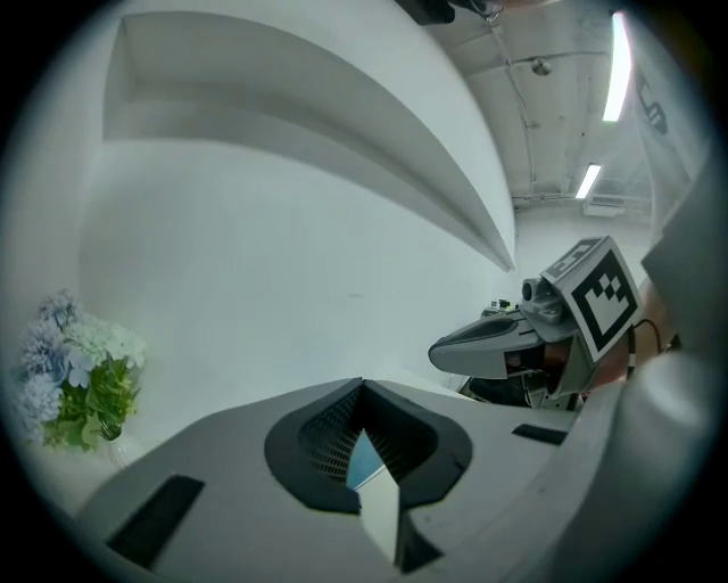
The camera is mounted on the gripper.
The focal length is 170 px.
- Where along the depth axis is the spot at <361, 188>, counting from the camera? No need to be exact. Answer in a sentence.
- From the lens, the spot at <361, 188> is about 16 inches away.
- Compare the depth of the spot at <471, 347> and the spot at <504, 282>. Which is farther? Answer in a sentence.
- Given the spot at <471, 347> and the spot at <504, 282>, the farther one from the lens is the spot at <504, 282>.
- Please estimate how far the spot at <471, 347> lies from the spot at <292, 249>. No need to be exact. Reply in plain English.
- Straight-line distance, the spot at <471, 347> to the spot at <292, 249>: 13 inches.
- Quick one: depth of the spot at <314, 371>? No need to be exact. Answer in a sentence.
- The estimated depth of the spot at <314, 371> from the camera is 14 inches.
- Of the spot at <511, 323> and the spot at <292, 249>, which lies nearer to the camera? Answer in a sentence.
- Of the spot at <511, 323> and the spot at <292, 249>, nearest the camera position is the spot at <511, 323>.
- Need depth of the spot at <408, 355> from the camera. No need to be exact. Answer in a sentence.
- The photo places the spot at <408, 355> at a depth of 25 inches.
